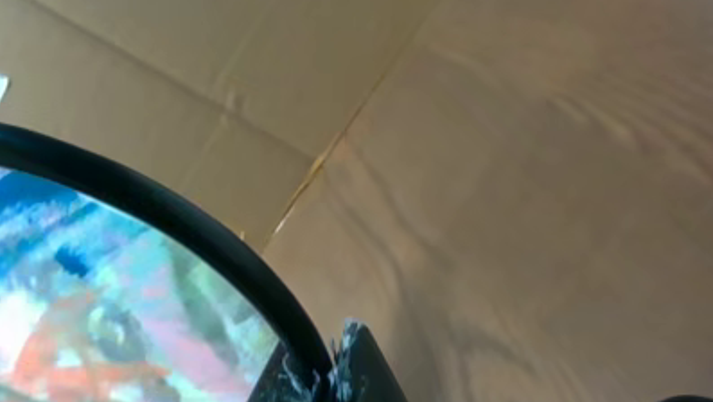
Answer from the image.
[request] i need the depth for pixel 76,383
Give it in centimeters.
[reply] 104.5 centimeters
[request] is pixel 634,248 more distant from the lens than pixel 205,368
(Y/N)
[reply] N
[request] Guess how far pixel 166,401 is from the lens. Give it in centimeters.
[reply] 111.2 centimeters
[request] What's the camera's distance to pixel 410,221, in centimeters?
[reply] 68.3 centimeters
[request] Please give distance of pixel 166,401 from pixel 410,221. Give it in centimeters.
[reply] 70.4 centimeters
